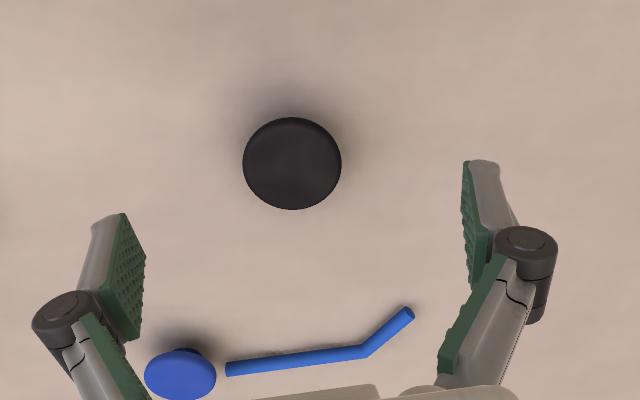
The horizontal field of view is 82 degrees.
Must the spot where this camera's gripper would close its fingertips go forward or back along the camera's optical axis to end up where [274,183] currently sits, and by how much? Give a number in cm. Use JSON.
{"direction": "forward", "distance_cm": 5.1}

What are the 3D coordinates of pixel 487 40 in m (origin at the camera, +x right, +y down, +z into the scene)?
(0.092, -0.087, 0.202)

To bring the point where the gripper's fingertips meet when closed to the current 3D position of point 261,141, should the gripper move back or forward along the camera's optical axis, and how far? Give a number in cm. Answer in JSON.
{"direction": "forward", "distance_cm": 3.8}

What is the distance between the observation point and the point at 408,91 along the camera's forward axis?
21.4 centimetres

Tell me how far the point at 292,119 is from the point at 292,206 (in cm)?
5.2

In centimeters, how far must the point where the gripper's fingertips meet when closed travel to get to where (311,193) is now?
5.6

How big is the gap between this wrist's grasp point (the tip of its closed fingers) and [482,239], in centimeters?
7.6

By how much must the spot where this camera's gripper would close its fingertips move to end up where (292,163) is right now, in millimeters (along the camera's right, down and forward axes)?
(-5, -25, 45)

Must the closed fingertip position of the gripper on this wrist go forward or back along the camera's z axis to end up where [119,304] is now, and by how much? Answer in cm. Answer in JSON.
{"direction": "back", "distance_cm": 4.2}

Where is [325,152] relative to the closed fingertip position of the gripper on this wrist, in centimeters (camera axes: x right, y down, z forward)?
(1.3, -3.0, 4.3)

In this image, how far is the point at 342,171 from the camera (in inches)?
9.36

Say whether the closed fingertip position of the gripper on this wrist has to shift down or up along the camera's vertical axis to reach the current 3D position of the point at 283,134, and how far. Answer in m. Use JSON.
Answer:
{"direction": "up", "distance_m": 0.039}

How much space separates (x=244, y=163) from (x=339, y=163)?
0.05m

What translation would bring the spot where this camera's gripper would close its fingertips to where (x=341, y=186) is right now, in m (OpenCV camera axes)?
(0.024, -0.013, 0.085)

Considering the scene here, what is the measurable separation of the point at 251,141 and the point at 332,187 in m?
0.05

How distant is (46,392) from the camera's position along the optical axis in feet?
1.09

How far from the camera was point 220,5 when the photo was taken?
0.19 meters

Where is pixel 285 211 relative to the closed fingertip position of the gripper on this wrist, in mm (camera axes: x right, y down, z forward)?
(-14, 3, 93)

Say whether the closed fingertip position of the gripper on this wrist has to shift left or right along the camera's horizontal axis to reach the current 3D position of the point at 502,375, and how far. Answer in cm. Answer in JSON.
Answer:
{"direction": "right", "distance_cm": 5.1}

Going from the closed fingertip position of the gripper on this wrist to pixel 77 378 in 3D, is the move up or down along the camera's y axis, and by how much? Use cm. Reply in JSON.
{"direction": "down", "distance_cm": 4.1}
